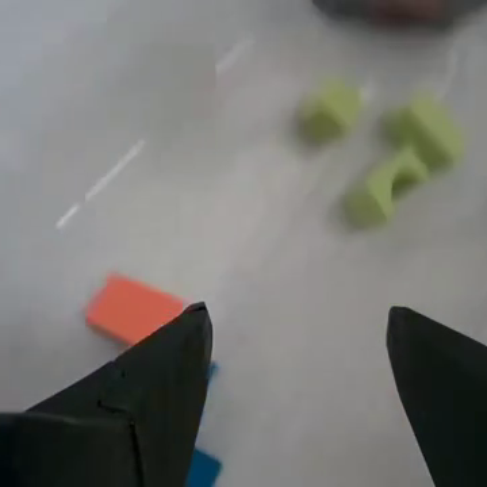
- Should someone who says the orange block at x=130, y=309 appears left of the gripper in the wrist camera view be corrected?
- No.
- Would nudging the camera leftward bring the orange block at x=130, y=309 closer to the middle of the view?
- Yes.
